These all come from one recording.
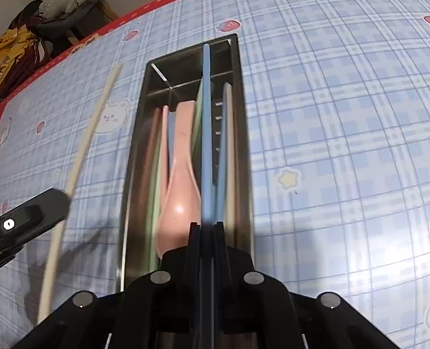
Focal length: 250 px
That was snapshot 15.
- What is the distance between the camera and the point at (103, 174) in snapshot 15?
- 25.4 centimeters
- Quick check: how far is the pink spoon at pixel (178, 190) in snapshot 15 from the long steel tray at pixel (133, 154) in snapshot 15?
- 4.8 centimeters
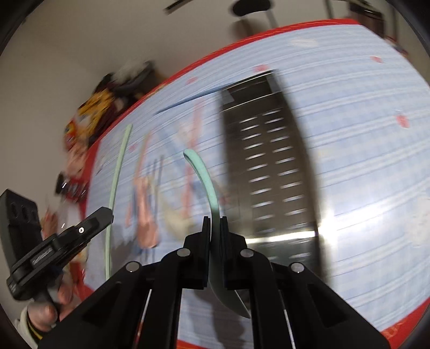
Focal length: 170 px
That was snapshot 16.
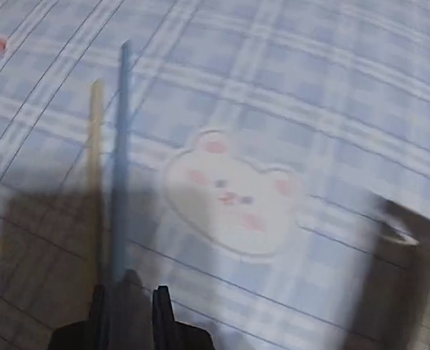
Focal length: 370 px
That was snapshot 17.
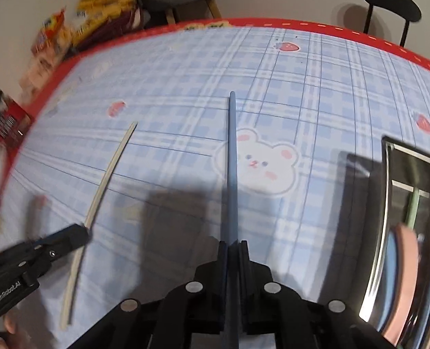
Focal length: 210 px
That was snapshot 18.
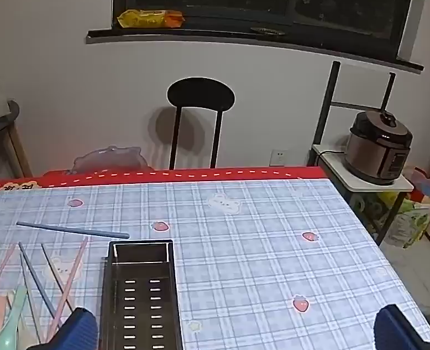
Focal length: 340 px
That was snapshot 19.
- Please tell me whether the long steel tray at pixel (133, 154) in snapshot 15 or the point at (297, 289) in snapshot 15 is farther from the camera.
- the long steel tray at pixel (133, 154) in snapshot 15
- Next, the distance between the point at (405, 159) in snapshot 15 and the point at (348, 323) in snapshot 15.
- 15.2 centimeters
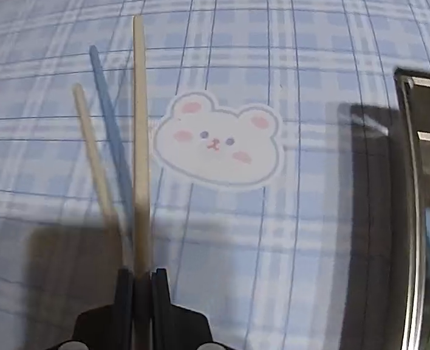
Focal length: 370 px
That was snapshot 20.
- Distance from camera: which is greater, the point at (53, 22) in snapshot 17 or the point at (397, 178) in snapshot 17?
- the point at (53, 22) in snapshot 17
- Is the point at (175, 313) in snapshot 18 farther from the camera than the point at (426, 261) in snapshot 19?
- no
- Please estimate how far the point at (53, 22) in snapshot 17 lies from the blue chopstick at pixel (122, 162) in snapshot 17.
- 12.9 centimeters
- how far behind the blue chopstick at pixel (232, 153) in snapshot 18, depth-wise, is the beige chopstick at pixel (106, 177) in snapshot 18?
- 2.8 centimeters
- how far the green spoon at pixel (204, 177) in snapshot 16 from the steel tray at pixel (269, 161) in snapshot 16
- 10.2 centimeters
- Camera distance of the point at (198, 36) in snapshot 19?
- 128.1 centimeters
